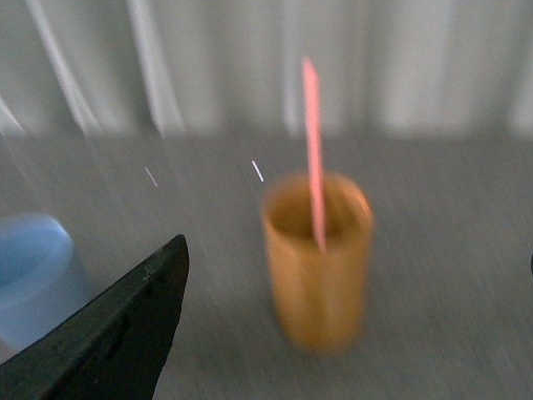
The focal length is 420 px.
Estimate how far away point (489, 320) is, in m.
0.38
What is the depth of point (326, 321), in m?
0.34
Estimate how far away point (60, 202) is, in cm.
51.2
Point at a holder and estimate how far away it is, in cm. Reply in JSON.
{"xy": [316, 258], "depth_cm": 28.7}
